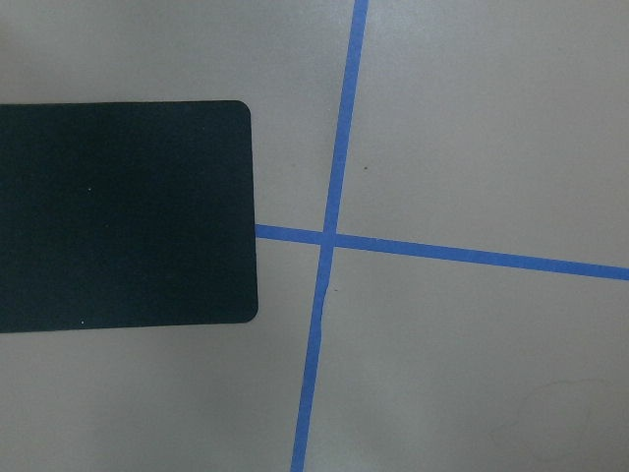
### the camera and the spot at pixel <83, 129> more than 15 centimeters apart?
Yes

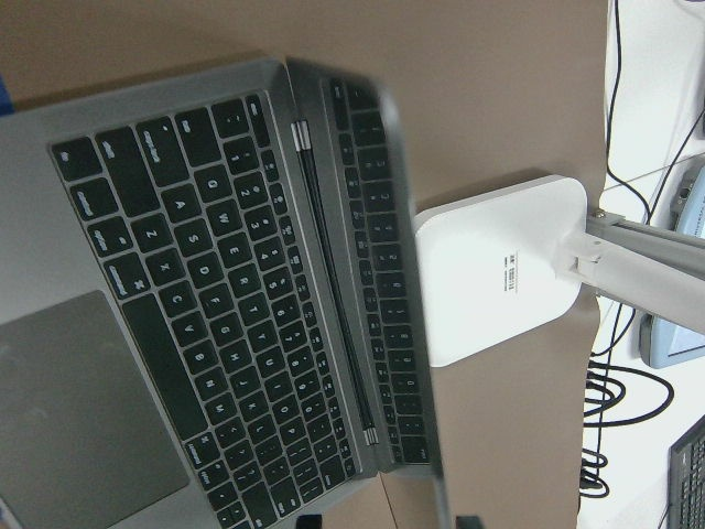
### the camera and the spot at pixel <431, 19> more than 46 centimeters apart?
No

